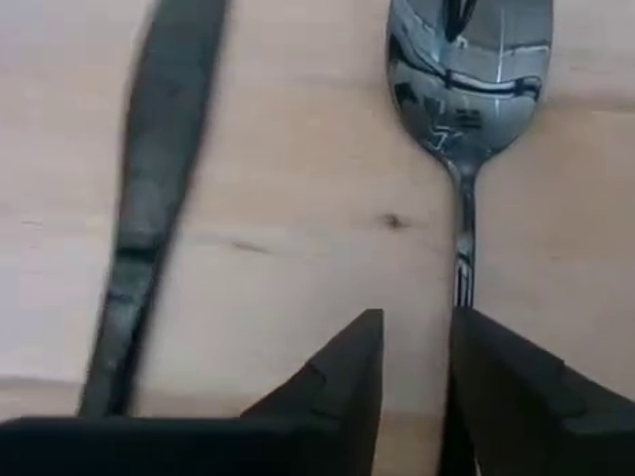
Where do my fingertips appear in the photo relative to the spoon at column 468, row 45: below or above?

below

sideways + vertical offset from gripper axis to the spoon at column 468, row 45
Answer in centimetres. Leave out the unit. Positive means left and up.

[-1.4, 6.4]

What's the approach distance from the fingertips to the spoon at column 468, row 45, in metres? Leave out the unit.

0.029

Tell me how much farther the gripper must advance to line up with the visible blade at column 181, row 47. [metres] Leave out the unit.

0.045

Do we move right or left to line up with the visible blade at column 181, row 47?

left

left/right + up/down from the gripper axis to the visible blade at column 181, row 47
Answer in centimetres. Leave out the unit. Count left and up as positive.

[6.6, 6.5]

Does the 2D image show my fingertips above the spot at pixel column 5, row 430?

yes

